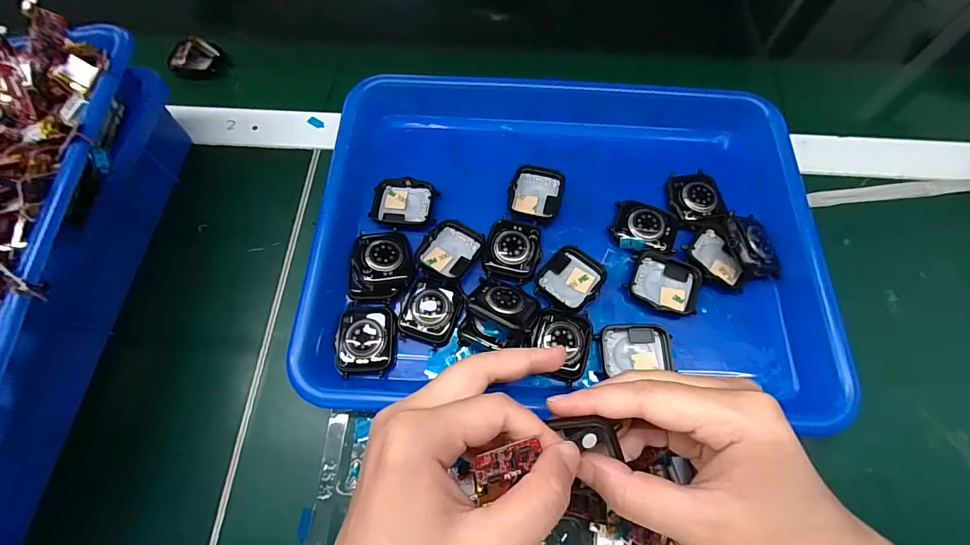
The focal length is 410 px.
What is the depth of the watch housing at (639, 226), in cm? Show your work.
Endpoints: (608, 228), (677, 228)
Actual span ≈ 4.9 cm
Span in pixels = 677 - 608 = 69 px
Distance from the camera = focal length × actual span / span in pixels = 410 × 4.9 / 69 = 29.1 cm
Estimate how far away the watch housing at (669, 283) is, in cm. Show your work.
Endpoints: (631, 275), (699, 290)
Actual span ≈ 4.6 cm
Span in pixels = √((699 - 631)² + (290 - 275)²) = 70 px
Distance from the camera = focal length × actual span / span in pixels = 410 × 4.6 / 70 = 26.9 cm
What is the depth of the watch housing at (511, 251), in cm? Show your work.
Endpoints: (512, 220), (512, 281)
Actual span ≈ 4.2 cm
Span in pixels = 281 - 220 = 61 px
Distance from the camera = focal length × actual span / span in pixels = 410 × 4.2 / 61 = 28.2 cm
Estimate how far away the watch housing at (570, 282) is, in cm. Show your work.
Endpoints: (548, 260), (595, 297)
Actual span ≈ 4.0 cm
Span in pixels = √((595 - 548)² + (297 - 260)²) = 60 px
Distance from the camera = focal length × actual span / span in pixels = 410 × 4.0 / 60 = 27.3 cm
